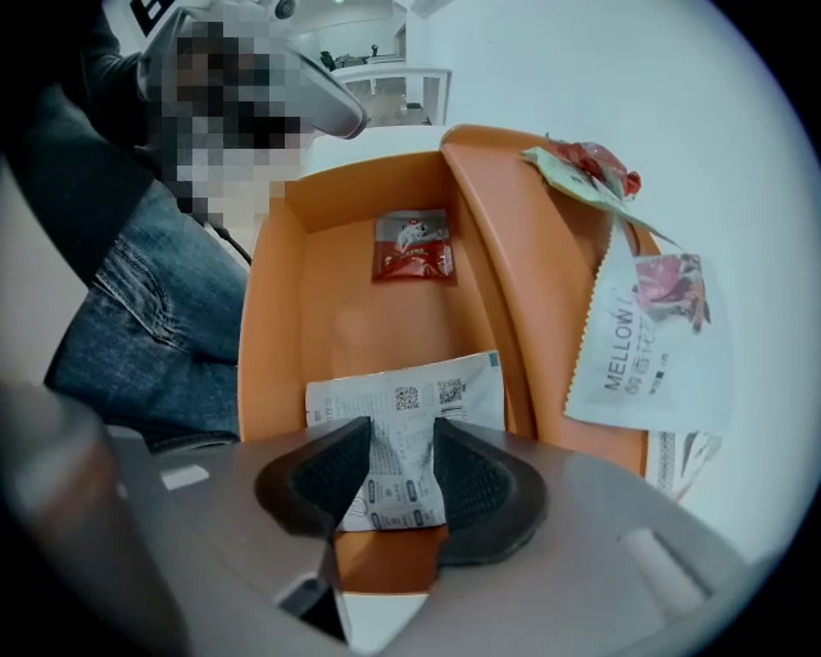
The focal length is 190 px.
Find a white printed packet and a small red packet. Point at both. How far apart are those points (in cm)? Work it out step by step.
White printed packet: pixel (403, 398), depth ≈ 10.8 cm
Small red packet: pixel (414, 247), depth ≈ 14.1 cm
Gap in the image plane ≈ 10.3 cm
Depth gap = 14.1 - 10.8 = 3.3 cm
Distance = sqrt(gap in the image plane^2 + depth gap^2) = sqrt(10.3^2 + 3.3^2) = 10.8 cm
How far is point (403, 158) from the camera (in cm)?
10.8
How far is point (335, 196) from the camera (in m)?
0.13
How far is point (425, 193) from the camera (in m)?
0.14
